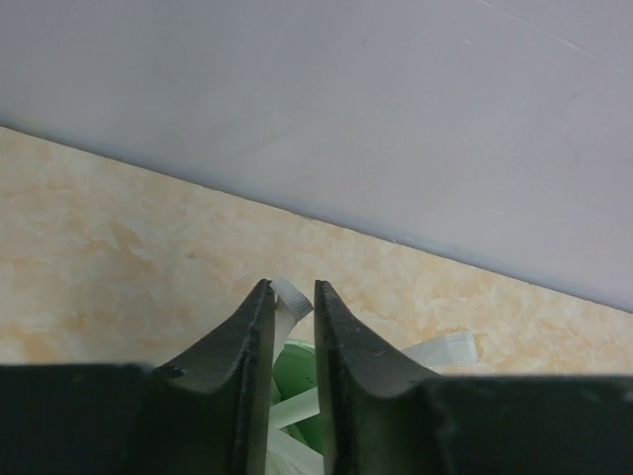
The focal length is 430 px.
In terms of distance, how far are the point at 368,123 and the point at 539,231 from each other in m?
0.20

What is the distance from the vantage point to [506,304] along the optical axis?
1.502 ft

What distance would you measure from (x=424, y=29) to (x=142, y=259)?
0.25 metres

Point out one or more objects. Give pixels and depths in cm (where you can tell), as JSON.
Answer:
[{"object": "pale-green cup", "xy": [295, 361]}, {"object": "white stick", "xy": [295, 300], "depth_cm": 14.2}]

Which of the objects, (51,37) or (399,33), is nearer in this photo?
(399,33)

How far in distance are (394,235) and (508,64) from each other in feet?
0.74

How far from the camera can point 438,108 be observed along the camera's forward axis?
24.6cm

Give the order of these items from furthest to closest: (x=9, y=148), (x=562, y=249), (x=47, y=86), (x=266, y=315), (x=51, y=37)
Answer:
(x=562, y=249), (x=9, y=148), (x=47, y=86), (x=51, y=37), (x=266, y=315)

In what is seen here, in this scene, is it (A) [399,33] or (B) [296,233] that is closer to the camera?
(A) [399,33]

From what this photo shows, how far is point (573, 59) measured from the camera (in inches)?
8.00

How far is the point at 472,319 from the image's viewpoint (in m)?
0.43

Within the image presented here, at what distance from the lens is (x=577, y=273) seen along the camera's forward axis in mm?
453

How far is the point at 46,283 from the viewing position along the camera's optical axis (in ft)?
0.96

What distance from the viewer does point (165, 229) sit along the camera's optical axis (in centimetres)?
33.6

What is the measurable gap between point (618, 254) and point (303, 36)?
0.36m

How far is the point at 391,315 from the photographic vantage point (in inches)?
15.70

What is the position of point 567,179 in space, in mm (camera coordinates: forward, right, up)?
(295, 169, 39)

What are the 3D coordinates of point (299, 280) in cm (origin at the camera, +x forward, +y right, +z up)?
(37.1, -1.6, -3.7)
